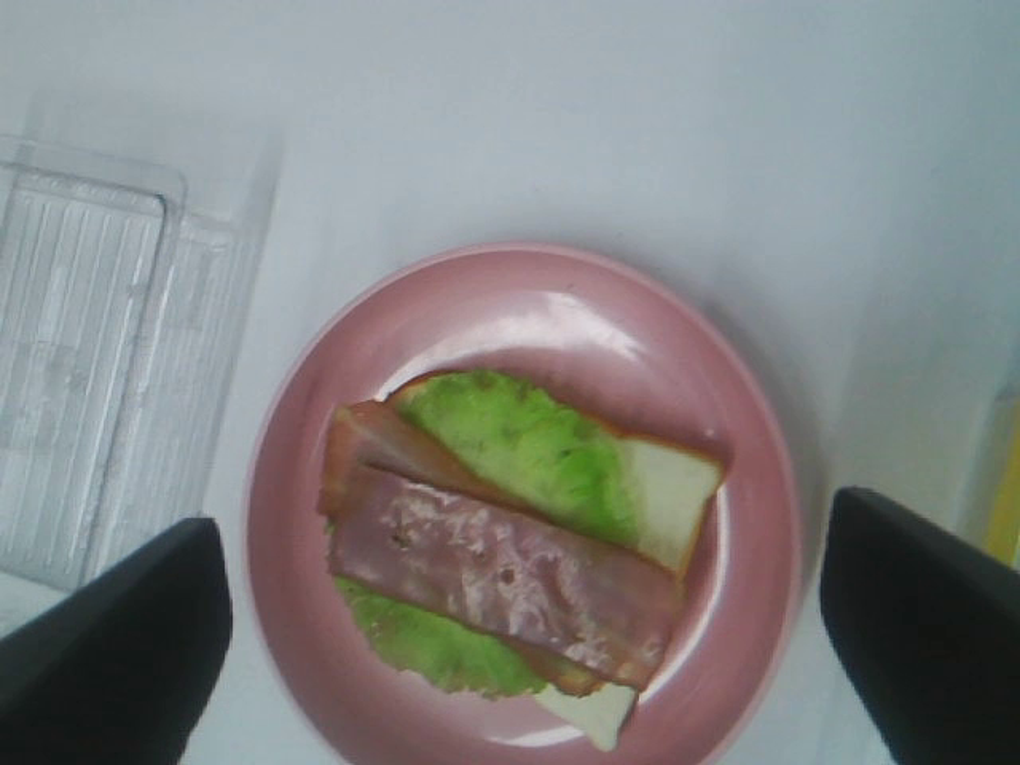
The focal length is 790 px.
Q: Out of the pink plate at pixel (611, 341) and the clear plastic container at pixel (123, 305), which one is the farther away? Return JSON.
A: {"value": "clear plastic container"}
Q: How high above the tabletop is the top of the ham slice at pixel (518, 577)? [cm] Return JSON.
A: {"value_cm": 3.7}
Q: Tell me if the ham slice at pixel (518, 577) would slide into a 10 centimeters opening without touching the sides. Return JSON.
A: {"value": true}
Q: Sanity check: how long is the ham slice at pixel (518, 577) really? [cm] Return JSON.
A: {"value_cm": 12.9}
